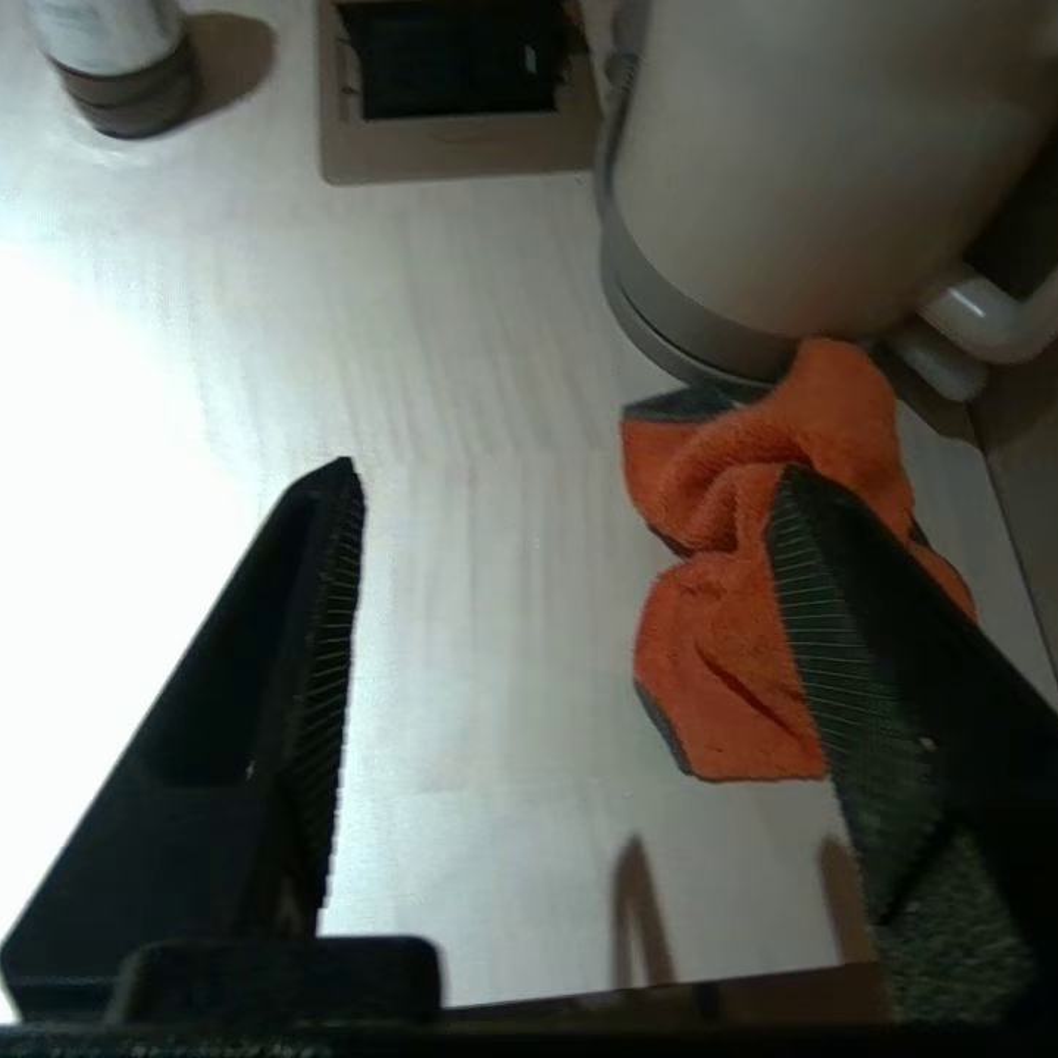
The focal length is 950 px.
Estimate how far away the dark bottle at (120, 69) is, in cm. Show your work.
Actual size ~ 6.1 cm
Opposite edges: (56, 69), (197, 69)
Apparent size = 197 - 56 = 141 px
Depth = focal length * actual size / apparent size = 950 * 6.1 / 141 = 41.1 cm
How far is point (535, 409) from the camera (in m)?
0.40
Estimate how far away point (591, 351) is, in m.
0.41
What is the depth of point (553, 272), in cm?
42.7
